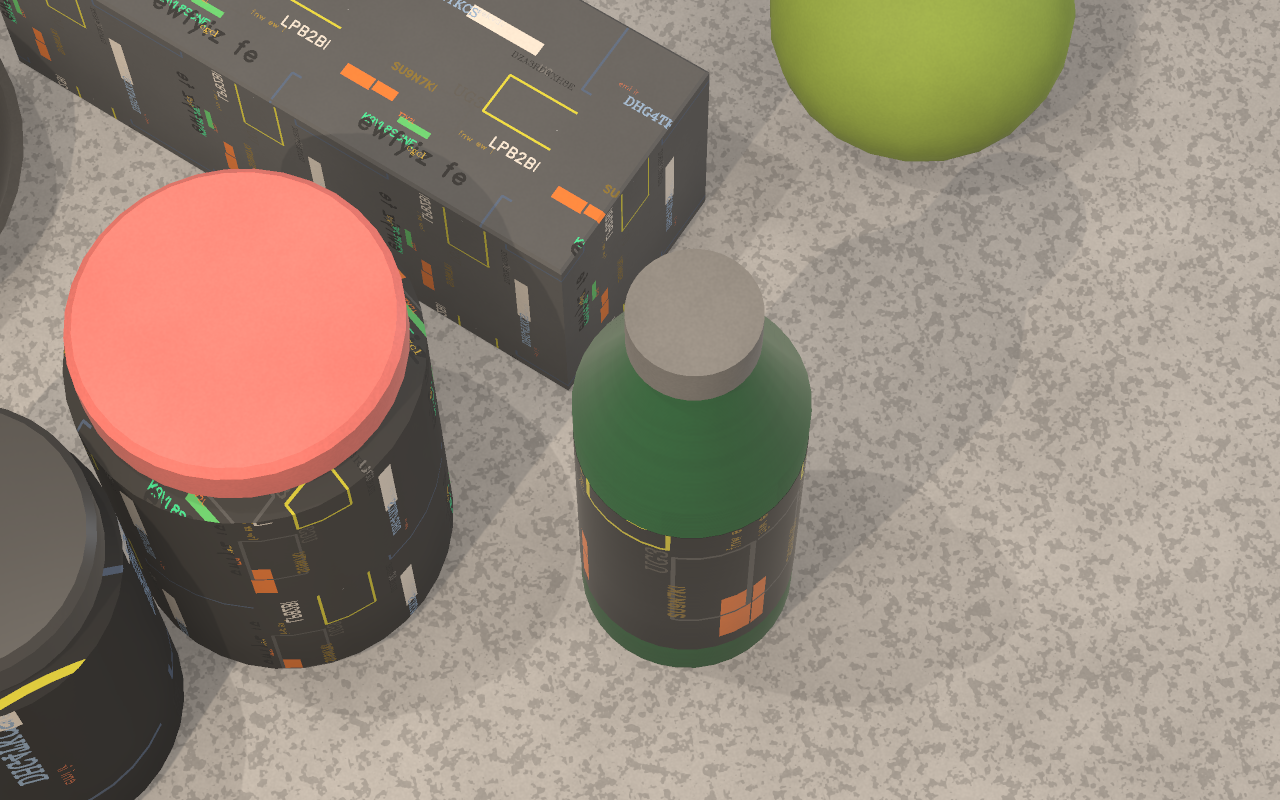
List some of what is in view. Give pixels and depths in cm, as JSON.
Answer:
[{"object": "bottle", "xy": [690, 463], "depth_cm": 67.5}]

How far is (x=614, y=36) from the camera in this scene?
0.78 meters

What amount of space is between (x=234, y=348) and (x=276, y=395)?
0.050 ft

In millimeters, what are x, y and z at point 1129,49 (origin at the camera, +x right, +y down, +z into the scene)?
(137, -98, 858)

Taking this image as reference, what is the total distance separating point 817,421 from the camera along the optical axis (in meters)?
0.81

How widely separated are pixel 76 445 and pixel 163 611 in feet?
0.18

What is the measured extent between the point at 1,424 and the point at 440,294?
163 mm

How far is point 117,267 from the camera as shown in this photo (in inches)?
27.09

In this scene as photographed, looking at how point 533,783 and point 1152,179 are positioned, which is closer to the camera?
point 533,783

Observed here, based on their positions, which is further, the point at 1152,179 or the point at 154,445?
the point at 1152,179

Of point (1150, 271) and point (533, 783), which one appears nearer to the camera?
point (533, 783)

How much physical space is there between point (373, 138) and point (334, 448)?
119 mm

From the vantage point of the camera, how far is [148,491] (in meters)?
0.69

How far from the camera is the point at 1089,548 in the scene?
2.621 feet

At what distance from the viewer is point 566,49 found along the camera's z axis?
0.78 metres

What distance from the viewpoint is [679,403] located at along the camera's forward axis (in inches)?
26.10

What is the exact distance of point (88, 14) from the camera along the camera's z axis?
2.604 feet

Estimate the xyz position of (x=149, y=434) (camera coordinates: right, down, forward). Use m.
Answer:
(-0.108, 0.008, 0.672)
